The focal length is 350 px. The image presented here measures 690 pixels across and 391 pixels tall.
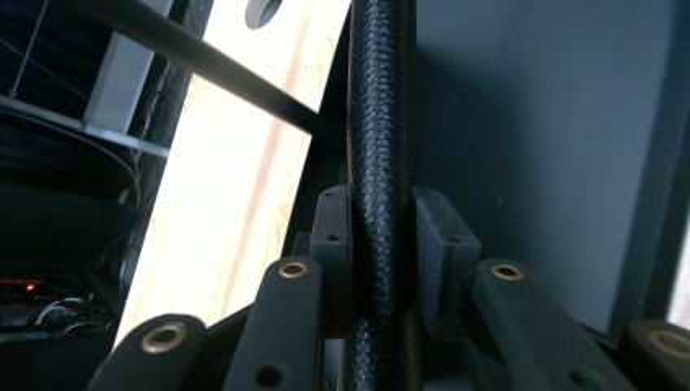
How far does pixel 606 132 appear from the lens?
0.14m

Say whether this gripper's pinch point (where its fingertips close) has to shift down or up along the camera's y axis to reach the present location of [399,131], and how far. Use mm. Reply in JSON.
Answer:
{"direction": "up", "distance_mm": 27}

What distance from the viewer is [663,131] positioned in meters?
0.14

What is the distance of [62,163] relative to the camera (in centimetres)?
134.1

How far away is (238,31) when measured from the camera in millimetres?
318

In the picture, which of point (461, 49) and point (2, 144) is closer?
point (461, 49)

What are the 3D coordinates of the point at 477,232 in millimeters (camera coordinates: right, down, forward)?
(63, 17, 167)

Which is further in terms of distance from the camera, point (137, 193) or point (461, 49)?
point (137, 193)

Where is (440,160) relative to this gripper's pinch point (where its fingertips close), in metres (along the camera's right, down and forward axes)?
(0.040, -0.026, 0.071)

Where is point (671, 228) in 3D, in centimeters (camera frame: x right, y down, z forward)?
(11.9, 1.2, 12.8)

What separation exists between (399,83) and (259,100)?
2.61 inches

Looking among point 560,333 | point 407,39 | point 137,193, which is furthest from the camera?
point 137,193

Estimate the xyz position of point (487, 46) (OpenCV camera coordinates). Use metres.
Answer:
(0.073, -0.077, 0.181)

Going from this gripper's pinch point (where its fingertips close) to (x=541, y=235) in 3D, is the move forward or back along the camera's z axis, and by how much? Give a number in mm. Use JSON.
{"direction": "forward", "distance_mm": 38}

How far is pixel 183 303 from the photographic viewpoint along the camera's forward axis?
0.938ft

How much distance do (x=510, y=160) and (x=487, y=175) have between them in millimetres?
12

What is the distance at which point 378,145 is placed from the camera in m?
0.10

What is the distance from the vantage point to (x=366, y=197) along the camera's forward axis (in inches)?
3.88

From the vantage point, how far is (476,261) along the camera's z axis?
0.08 m

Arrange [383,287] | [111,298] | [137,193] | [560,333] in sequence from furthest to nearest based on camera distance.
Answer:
[137,193] > [111,298] > [383,287] > [560,333]

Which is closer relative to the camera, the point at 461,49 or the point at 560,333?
the point at 560,333

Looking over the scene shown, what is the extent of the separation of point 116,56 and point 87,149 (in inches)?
16.36

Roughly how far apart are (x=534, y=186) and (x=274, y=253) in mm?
162

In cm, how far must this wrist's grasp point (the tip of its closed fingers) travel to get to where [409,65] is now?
5.2

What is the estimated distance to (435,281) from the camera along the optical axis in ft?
0.26

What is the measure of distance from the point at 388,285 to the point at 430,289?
12mm

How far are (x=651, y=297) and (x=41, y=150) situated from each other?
1.70m
